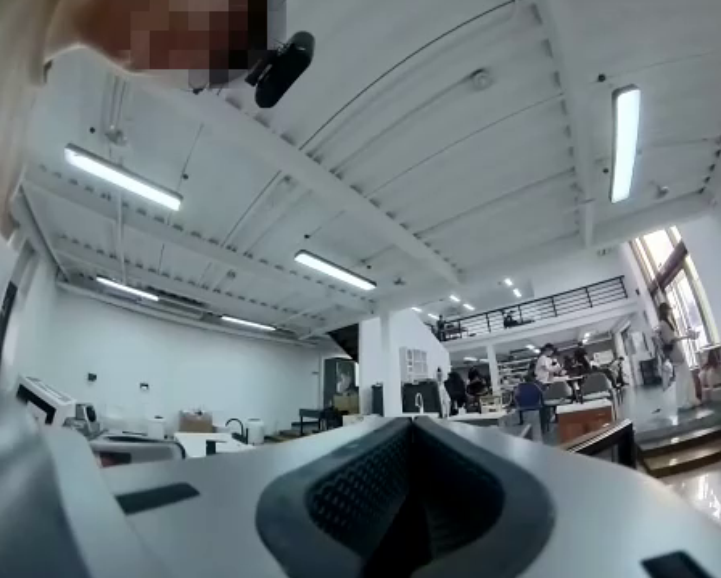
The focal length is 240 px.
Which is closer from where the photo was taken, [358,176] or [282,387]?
[358,176]

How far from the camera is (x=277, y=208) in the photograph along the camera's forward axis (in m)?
2.475

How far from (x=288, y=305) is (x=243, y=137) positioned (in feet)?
12.769

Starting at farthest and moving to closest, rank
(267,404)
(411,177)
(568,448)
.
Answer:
(267,404) > (411,177) > (568,448)

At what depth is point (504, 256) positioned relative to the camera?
3053 millimetres

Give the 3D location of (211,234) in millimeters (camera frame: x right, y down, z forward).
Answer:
(-1860, -670, 2907)

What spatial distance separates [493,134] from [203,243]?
11.213 ft

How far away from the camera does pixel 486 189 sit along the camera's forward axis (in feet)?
6.606

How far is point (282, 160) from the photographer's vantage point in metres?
1.725

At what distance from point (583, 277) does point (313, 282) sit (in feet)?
17.970

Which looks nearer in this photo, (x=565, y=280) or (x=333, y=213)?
(x=333, y=213)

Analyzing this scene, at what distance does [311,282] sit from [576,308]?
5.335 m

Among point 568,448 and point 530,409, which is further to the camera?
point 530,409

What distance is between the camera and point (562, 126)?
126.3 cm

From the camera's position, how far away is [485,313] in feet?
15.931

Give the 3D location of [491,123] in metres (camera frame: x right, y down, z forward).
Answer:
(0.892, -1.235, 1.414)

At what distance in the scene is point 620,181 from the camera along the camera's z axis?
3.895 feet

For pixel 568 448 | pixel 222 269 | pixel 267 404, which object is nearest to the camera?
pixel 568 448

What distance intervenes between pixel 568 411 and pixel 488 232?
7.478 feet

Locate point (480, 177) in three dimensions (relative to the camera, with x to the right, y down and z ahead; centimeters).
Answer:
(103.7, -102.2, 191.0)

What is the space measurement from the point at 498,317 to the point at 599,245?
3.008m

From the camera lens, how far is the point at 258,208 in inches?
97.38

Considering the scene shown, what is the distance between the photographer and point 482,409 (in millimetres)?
2738
